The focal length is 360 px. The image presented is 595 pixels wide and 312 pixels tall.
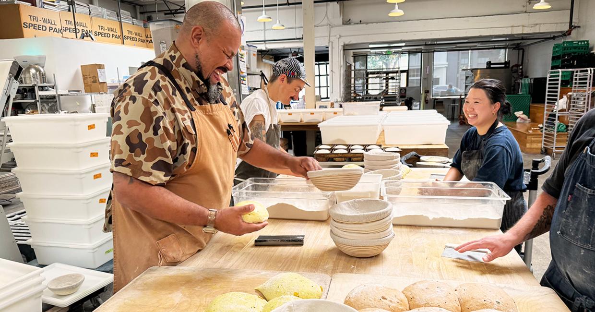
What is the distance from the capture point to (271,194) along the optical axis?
1908 millimetres

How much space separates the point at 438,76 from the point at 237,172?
17829 millimetres

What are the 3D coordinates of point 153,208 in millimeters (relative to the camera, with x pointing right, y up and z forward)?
(-502, -181, 1268)

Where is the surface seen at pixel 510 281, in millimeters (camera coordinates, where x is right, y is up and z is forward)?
(700, -413, 1196)

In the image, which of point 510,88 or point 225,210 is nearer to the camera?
point 225,210

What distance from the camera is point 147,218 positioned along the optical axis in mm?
1416

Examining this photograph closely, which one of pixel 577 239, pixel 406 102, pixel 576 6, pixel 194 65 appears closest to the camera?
pixel 577 239

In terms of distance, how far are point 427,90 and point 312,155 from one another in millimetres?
12793

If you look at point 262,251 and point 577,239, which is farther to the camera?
point 262,251

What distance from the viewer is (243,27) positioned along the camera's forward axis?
327 cm

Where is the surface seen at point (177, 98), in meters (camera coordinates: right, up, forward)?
(-0.45, 0.22, 1.38)

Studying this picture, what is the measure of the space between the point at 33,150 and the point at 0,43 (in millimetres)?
6699

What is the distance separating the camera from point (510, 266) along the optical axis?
1.29m

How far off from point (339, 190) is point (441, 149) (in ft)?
8.93

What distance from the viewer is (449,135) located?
12.1m

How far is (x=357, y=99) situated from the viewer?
12.9 metres

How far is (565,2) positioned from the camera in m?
10.5

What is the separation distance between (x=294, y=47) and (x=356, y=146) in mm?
11034

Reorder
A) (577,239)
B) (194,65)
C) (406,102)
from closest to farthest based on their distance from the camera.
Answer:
(577,239) < (194,65) < (406,102)

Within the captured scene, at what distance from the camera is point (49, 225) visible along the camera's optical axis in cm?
333

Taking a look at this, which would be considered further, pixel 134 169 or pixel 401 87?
pixel 401 87

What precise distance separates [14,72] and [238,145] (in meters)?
2.90

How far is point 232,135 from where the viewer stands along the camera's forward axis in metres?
1.62
